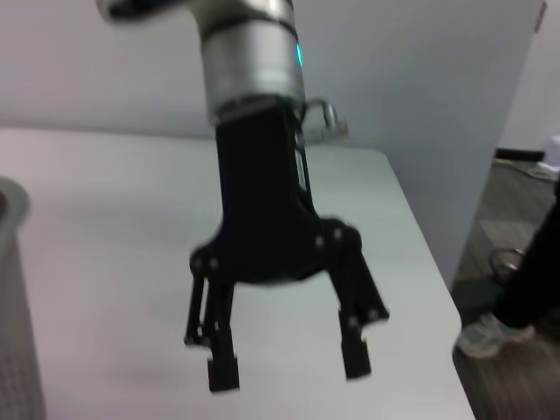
Operator: Checking: how far is pixel <91, 227> from my camera right now (mm)?
Robot: It's about 575 mm away.
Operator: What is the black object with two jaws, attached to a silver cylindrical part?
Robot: It is a robot gripper on the end of a robot arm.
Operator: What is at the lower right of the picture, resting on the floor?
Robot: A person's shoe
Operator: What depth does the camera see the spot at <420, 77> at (mm)?
Robot: I'd say 771 mm.
Operator: From this vantage point, how far off is the dark floor at <512, 188> (mm)?
Robot: It's about 2247 mm away.
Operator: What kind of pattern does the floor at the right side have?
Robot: Wood-like planks
